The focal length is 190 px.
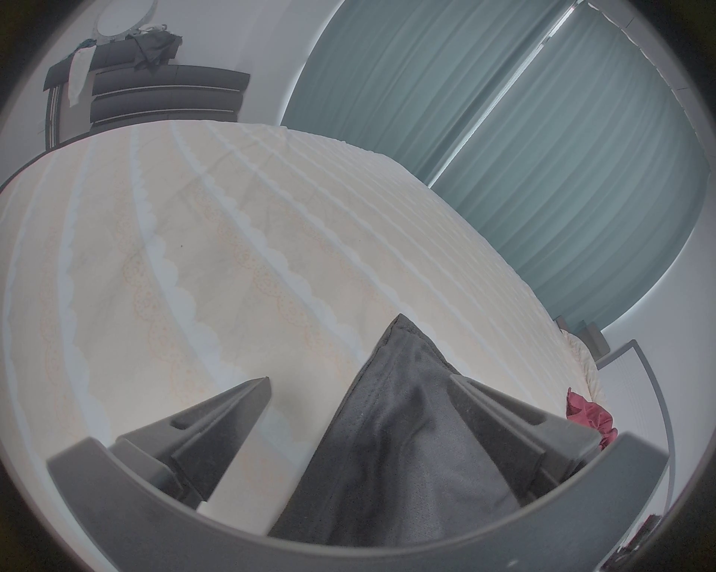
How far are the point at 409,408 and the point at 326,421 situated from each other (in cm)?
5.6

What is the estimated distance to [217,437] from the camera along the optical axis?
0.156ft

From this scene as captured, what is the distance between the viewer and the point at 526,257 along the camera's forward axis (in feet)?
3.377

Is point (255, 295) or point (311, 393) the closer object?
point (311, 393)

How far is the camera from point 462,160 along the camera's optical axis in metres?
0.996

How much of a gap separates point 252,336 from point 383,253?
0.177 meters

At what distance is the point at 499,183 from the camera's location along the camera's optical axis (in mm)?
947

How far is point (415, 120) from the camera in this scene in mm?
1016

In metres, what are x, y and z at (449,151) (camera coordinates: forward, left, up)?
(1.012, -0.591, 0.857)

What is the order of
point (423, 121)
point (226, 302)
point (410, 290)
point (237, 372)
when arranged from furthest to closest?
point (423, 121), point (410, 290), point (226, 302), point (237, 372)

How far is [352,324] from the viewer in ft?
0.486

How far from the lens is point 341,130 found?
1.291 m

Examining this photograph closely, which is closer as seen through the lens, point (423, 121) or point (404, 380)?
point (404, 380)

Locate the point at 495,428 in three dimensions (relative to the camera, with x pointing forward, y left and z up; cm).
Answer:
(5.1, -5.1, -5.2)

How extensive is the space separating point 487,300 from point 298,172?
16.22 inches

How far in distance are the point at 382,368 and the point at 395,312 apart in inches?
2.52

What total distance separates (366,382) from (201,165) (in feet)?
0.968

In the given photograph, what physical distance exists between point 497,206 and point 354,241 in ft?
4.207

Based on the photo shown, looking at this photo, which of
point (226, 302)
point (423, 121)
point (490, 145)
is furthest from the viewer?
point (423, 121)

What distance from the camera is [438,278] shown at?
10.68 inches

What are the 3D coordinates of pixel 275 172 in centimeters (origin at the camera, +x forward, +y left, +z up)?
(24.3, 11.8, 16.4)

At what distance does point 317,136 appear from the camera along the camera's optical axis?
1.683ft

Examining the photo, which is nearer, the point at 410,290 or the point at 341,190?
the point at 410,290
